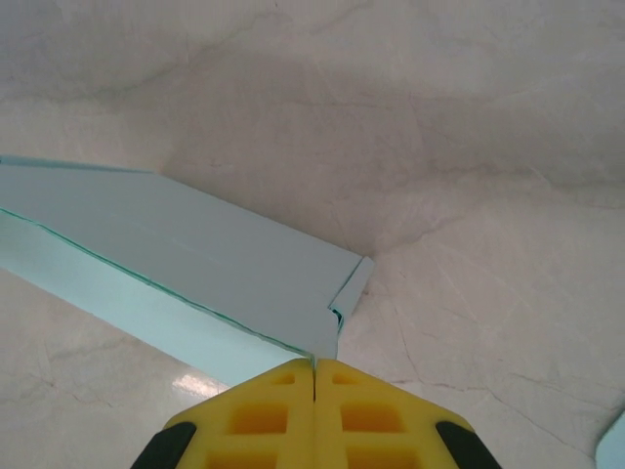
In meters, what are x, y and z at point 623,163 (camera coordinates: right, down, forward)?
(0.164, -0.037, 0.197)

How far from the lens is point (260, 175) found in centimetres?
24.3

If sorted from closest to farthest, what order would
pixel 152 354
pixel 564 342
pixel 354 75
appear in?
pixel 564 342 < pixel 354 75 < pixel 152 354

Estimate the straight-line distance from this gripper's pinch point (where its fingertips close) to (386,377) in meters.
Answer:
0.14

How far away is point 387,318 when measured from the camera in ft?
0.73

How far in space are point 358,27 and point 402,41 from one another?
0.03m

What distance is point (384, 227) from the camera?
0.737ft

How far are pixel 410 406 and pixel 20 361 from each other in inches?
12.63

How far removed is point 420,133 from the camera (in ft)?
0.73

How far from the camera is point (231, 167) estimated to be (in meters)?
0.25

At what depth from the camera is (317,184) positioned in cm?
23.5

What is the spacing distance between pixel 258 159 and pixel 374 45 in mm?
99

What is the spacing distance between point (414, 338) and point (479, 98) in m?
0.14

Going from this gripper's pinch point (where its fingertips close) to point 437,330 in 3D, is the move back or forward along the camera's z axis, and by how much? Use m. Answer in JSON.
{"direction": "forward", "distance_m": 0.123}

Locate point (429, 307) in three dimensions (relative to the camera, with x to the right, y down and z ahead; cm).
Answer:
(6.9, 4.0, 21.7)

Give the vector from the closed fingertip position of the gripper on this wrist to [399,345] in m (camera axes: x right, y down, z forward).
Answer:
(0.051, 0.028, 0.127)

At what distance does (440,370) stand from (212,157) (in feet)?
0.62

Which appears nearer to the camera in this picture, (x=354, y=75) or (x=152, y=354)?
(x=354, y=75)

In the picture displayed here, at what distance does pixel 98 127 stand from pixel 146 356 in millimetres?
165

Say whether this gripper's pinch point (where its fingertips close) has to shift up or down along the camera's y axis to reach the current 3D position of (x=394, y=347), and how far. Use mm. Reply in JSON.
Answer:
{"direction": "down", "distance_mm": 29}

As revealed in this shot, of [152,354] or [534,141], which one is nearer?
[534,141]

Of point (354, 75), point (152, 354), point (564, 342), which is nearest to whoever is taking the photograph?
point (564, 342)

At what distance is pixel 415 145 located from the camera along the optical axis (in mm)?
222

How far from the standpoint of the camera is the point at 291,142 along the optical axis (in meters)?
0.24

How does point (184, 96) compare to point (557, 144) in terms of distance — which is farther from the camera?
point (184, 96)

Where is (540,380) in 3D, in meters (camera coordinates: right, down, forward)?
(0.124, 0.077, 0.203)

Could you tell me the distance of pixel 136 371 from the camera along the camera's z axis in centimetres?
25.9
